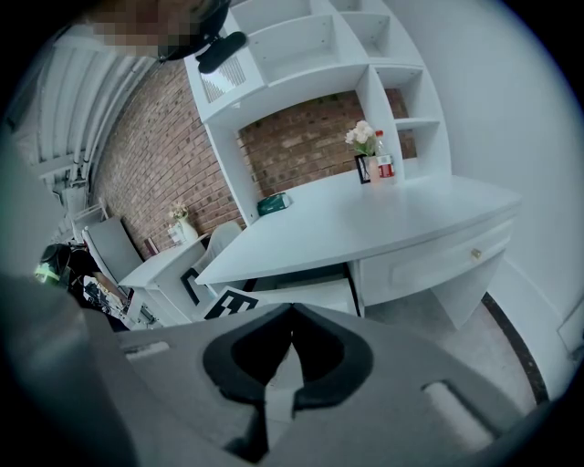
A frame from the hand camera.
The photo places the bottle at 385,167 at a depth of 468 mm.
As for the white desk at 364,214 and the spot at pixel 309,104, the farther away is the spot at pixel 309,104.
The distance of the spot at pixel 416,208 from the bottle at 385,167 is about 298 mm.
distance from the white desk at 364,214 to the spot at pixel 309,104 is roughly 733 mm
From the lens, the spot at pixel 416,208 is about 266 mm away.
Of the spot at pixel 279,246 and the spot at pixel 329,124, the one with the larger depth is the spot at pixel 329,124.
